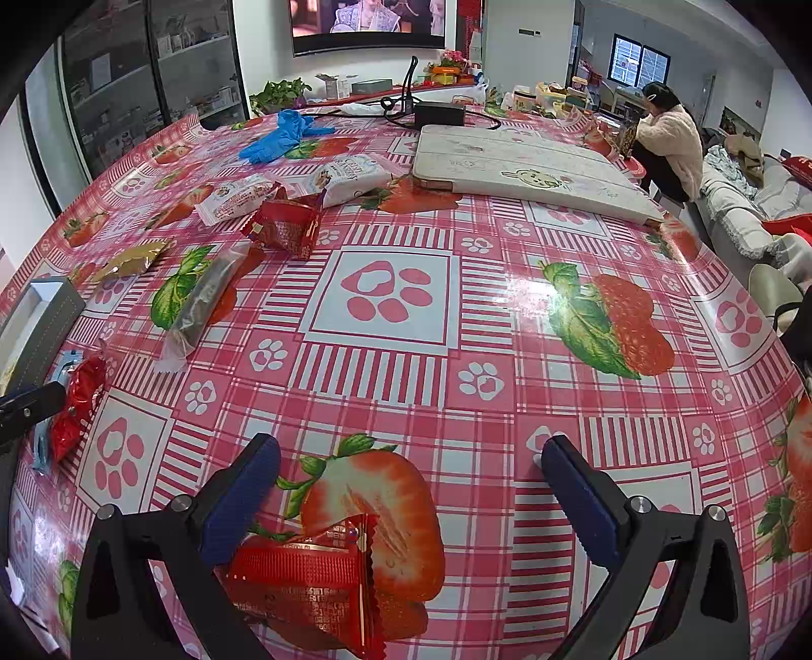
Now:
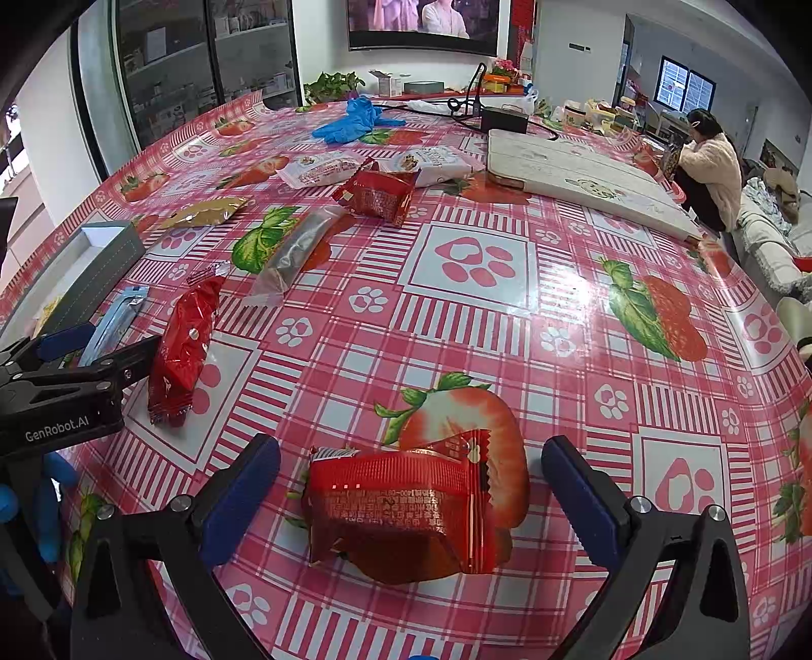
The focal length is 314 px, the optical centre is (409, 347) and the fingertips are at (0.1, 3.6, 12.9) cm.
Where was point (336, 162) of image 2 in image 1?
[250, 189]
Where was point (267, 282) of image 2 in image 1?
[172, 345]
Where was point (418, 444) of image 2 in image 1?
[318, 521]
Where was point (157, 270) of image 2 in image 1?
[91, 329]
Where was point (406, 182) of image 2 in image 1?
[311, 206]
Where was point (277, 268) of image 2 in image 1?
[180, 329]
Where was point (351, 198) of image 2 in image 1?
[261, 230]
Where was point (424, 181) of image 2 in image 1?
[338, 198]
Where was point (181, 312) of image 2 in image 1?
[108, 379]
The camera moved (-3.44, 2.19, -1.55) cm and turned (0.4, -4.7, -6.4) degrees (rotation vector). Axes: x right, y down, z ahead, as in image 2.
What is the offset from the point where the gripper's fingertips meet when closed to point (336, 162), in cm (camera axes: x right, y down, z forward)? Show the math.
Same point in image 1: (250, 189)
Lens distortion: too large to triangulate
Depth ≈ 24.1 cm
Right of the camera ≈ -6.5 cm
Down from the camera ≈ -16.6 cm
Offset = (right, down, depth) - fingertips = (-6.5, -16.6, 24.1) - (0.1, 3.6, 12.9) = (-6.6, -20.2, 11.2) cm
Would closing now pinch that exact spot? no
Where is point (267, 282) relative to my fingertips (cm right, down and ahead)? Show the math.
Same point in image 1: (172, 345)
Lens distortion: too large to triangulate
Depth ≈ 15.3 cm
Right of the camera ≈ -7.6 cm
Down from the camera ≈ -3.5 cm
Offset = (right, down, depth) - fingertips = (-7.6, -3.5, 15.3) - (0.1, 3.6, 12.9) = (-7.7, -7.1, 2.4) cm
Would closing now pinch that exact spot? no
